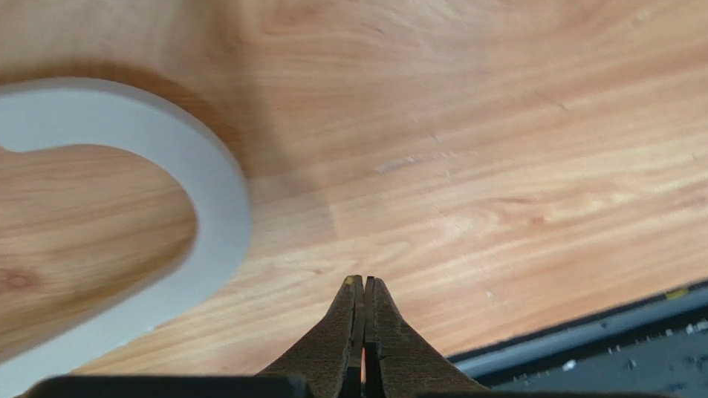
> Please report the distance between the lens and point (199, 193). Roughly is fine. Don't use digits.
fourteen centimetres
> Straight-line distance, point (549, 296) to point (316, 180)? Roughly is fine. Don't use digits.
thirteen centimetres
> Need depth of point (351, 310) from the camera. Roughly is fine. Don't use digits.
eleven centimetres
